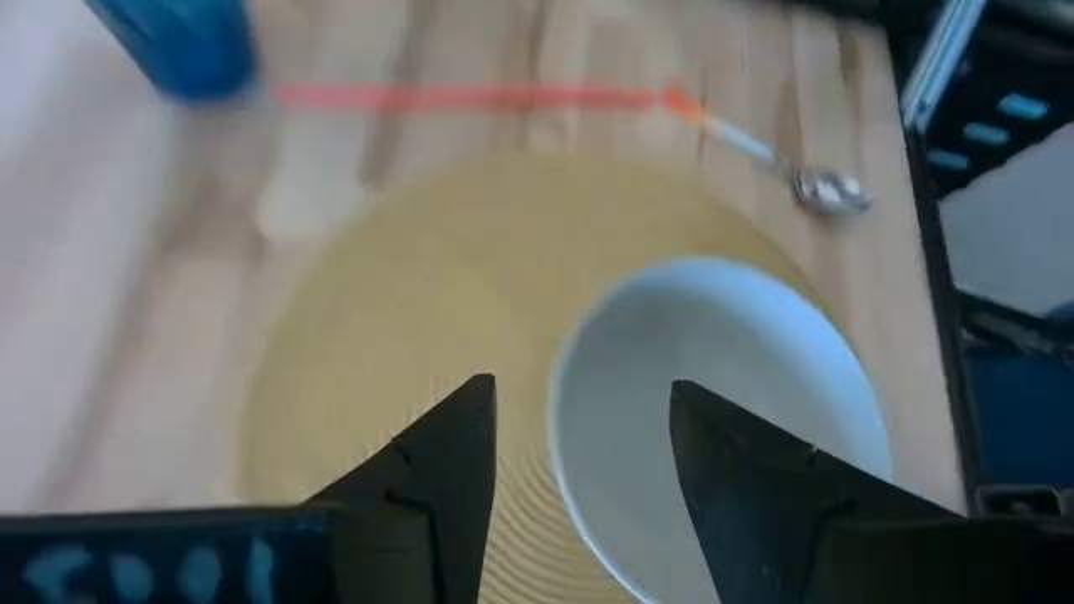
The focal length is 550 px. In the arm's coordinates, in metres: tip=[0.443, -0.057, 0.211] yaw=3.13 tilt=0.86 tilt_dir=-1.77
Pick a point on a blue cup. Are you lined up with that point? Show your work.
Blue cup: pixel (185, 39)
Where the gripper would land, going straight down: (482, 517)
Gap right in the picture ≈ -0.178 m
Gap up in the picture ≈ 0.223 m
Picture right, in the arm's axes = (cos(yaw), sin(yaw)) = (cos(3.13), sin(3.13)) = (-1.000, 0.012)
Picture up, in the arm's axes = (-sin(yaw), cos(yaw)) = (-0.012, -1.000)
Move = gap right × picture right + gap up × picture up = -0.178 × (-1.000, 0.012) + 0.223 × (-0.012, -1.000) = (0.175, -0.225) m
New position = tip + move = (0.443, -0.057) + (0.175, -0.225) = (0.618, -0.282) m
Distance to move = √(0.175² + (-0.225)²) = 0.285 m
Lined up (within 0.02 m)? 0.285 ≥ 0.02, so no
